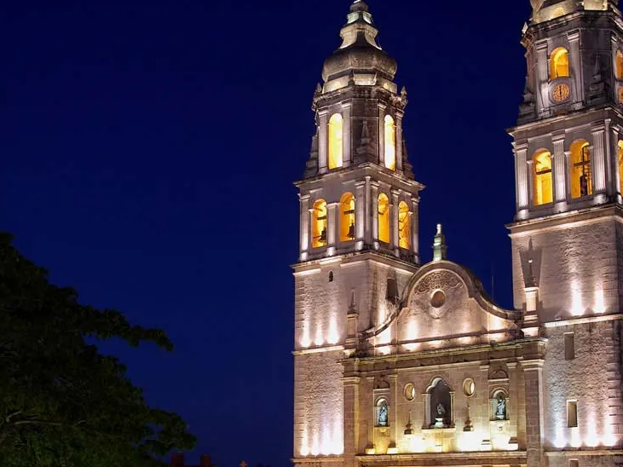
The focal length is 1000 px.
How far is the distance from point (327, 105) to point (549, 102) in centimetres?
1105

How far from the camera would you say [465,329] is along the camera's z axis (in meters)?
39.3

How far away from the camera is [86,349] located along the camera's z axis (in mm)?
17342

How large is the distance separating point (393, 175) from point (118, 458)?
31145 mm

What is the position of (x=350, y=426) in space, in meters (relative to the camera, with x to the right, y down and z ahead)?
(1.64, 8.06, 41.27)

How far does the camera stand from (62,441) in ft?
50.7

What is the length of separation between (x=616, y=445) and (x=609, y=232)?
299 inches

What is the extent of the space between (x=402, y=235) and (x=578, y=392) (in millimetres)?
13109

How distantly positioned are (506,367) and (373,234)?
9.55 metres

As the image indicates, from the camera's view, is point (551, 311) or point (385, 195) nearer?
point (551, 311)

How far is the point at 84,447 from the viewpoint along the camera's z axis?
50.9 feet

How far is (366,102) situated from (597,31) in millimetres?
10950

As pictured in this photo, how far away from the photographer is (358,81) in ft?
152

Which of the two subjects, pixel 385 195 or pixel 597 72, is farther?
pixel 385 195

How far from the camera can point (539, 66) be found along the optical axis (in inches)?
1579

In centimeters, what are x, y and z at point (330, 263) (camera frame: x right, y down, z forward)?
(82, 136, 4435)

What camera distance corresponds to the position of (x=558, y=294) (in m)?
37.1

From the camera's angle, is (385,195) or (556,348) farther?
(385,195)

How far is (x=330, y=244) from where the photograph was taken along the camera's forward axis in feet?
147

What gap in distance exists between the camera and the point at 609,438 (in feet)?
112

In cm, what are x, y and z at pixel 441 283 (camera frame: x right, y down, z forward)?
(523, 203, 4031)
